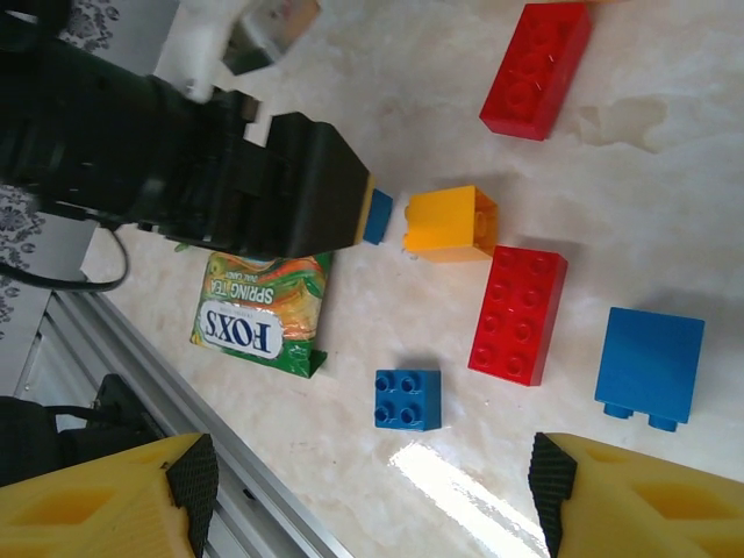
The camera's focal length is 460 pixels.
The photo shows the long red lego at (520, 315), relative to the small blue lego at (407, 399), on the right.
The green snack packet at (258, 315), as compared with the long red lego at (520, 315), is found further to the left in the image.
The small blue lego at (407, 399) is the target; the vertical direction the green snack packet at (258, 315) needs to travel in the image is down.
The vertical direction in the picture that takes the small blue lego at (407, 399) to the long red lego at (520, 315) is up.
